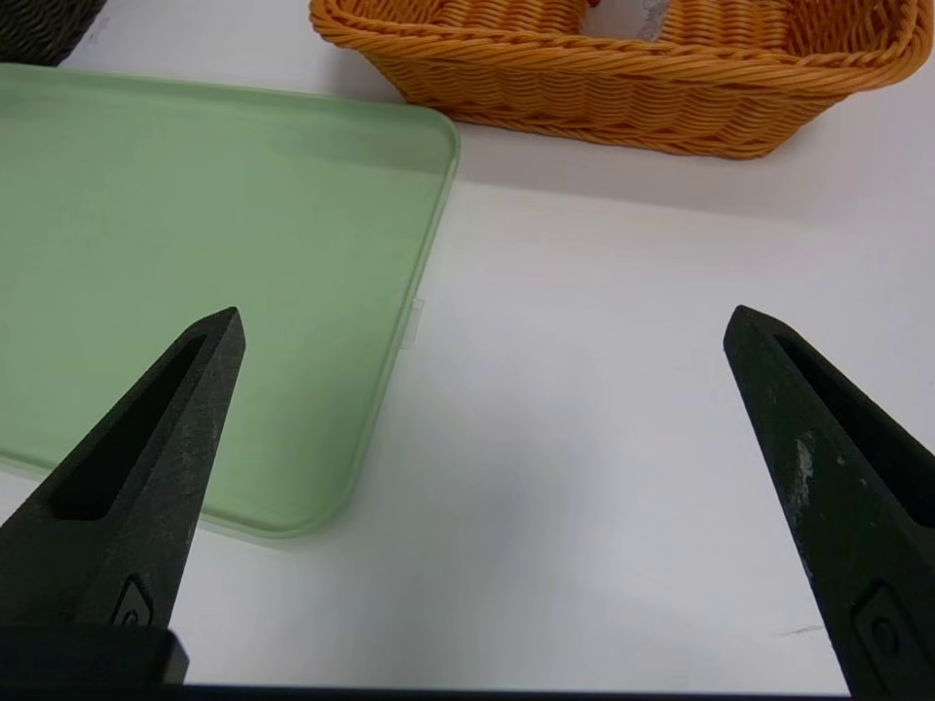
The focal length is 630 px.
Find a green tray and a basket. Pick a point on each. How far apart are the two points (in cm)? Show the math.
Green tray: at (95, 205), depth ≈ 40.1 cm
Basket: at (710, 91), depth ≈ 30.6 cm
Difference in the image plane ≈ 35.1 cm
Depth difference = 40.1 - 30.6 = 9.5 cm
Distance = √(difference in the image plane² + depth difference²) = √(35.1² + 9.5²) = 36.4 cm
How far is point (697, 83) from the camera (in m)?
0.297
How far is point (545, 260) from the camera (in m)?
0.350
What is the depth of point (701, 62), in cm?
28.6
